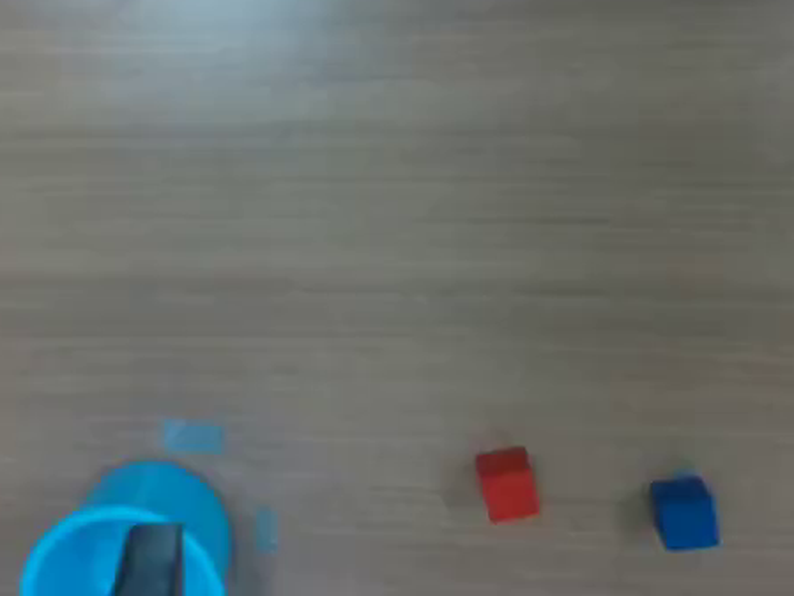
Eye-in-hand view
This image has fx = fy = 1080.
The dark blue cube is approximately 0.030 m in width.
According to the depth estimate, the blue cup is 0.577 m from the camera.
